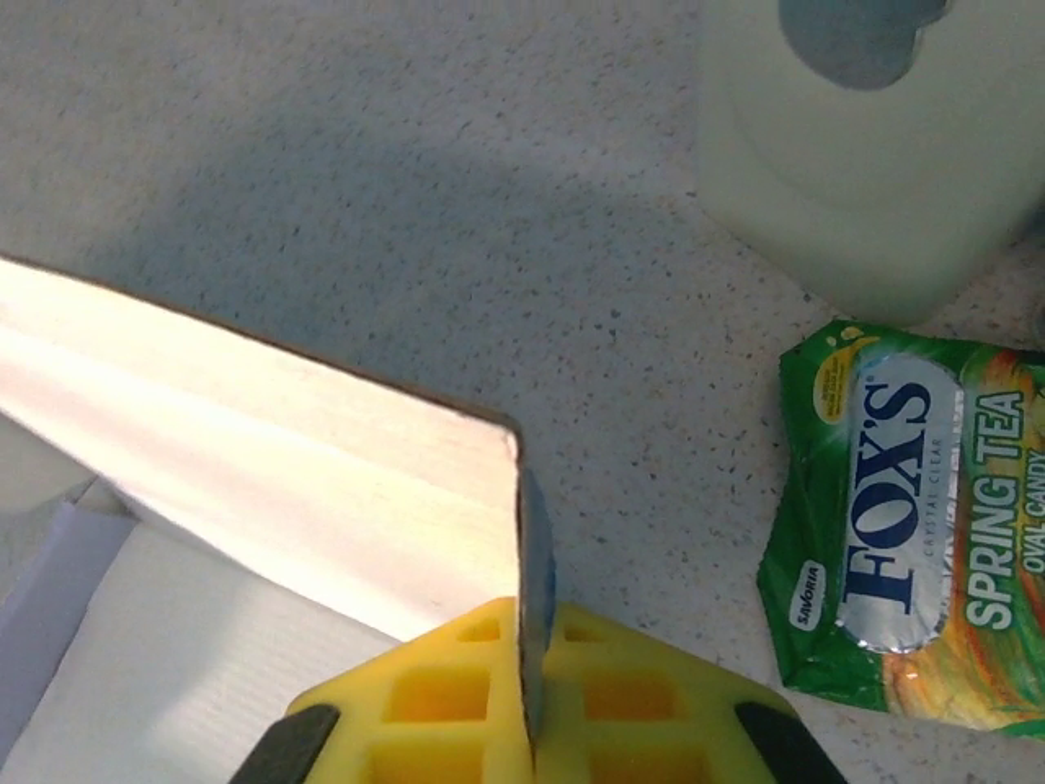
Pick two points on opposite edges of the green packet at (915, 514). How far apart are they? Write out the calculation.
True span: about 12.2 cm
Edges: (895, 712), (934, 340)
Apparent span = sqrt((934 - 895)^2 + (712 - 340)^2) = 374 px
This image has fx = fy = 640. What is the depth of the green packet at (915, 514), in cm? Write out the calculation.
Distance = focal length * true span / apparent span = 640 * 12.2 / 374 = 20.9 cm
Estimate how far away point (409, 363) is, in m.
0.282
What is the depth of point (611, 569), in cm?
23.4
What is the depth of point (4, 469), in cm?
29.8
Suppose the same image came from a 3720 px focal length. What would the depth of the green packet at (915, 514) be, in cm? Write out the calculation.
Distance = focal length * true span / apparent span = 3720 * 12.2 / 374 = 121.3 cm
